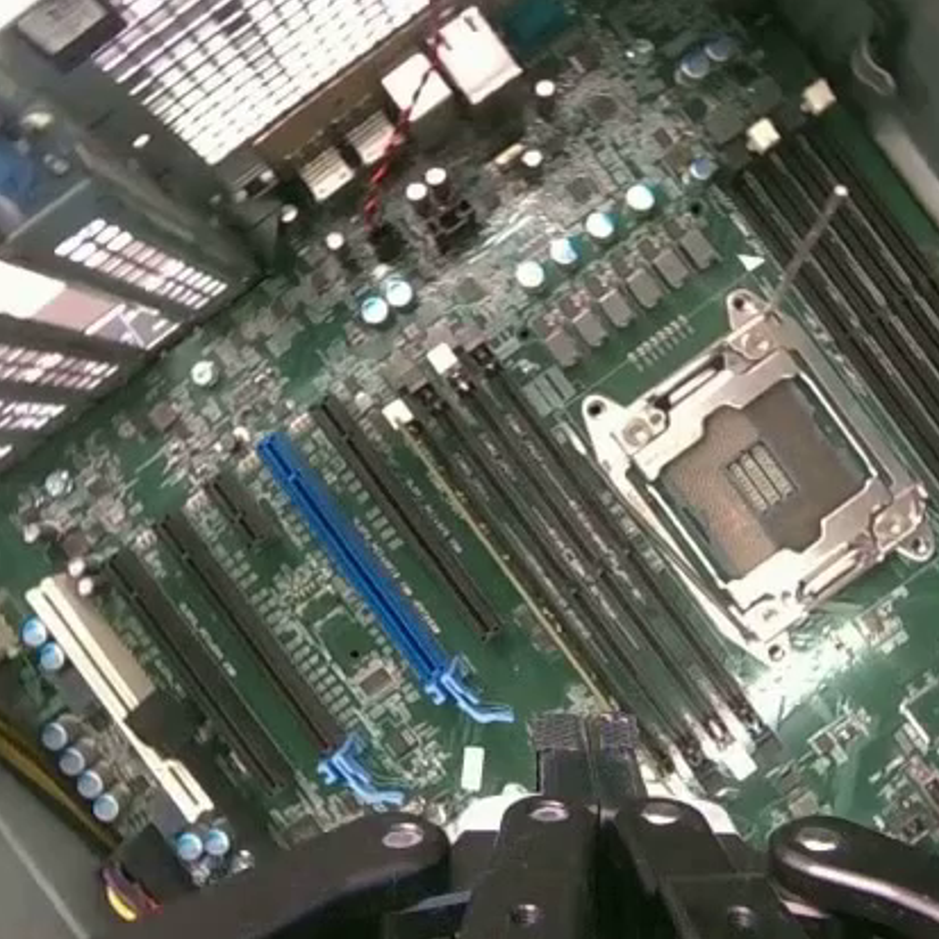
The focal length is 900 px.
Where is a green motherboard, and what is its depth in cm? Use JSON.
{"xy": [919, 710], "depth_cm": 28.0}
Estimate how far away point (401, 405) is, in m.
0.262
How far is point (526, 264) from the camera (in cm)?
27.3
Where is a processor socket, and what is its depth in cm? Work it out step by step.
Pixel: (751, 464)
Edge pixels: (679, 370), (840, 585)
Span in pixels = √((840 - 679)² + (585 - 370)²) = 269 px
Actual span ≈ 8.3 cm
Depth = focal length · actual span / span in pixels = 900 · 8.3 / 269 = 27.8 cm
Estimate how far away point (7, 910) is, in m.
0.240
